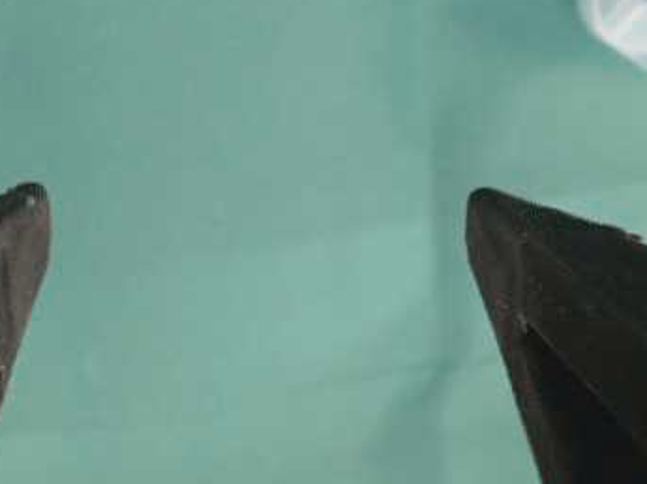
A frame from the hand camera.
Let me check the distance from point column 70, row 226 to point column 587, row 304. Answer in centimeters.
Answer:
roughly 32.5 cm
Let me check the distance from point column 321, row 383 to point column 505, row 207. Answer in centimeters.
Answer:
roughly 32.9 cm
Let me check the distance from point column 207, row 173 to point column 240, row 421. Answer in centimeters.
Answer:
roughly 10.5 cm
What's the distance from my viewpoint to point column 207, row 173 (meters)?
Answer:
About 0.431 m from the camera.
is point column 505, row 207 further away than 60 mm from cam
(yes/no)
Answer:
Yes.
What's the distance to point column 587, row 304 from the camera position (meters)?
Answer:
The depth is 0.126 m.
